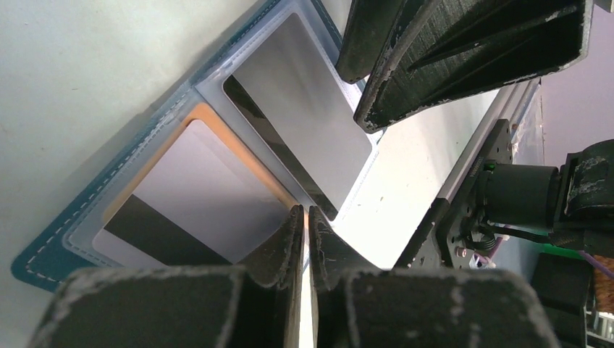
Q: Looking at this photo, would you say point (549, 313) is nearer to the camera than point (549, 17)? Yes or no?
A: no
Q: What's the camera depth reading for point (324, 267)? Roughly is fine. Reply in plain English.
A: Depth: 8 centimeters.
Q: Distance of point (355, 180) relative to point (324, 267)? Roughly is fine. Reply in plain English.
A: The distance is about 10 centimeters.
Q: Is the gap between the camera and point (355, 180) smaller than 9.8 centimeters? Yes or no?
A: no
Q: Point (566, 98) closer than point (43, 263)? Yes or no?
A: no
Q: Work out how far point (566, 98) is from point (549, 17). Roughly is fine. Reply in plain English.
A: My estimate is 55 centimeters.
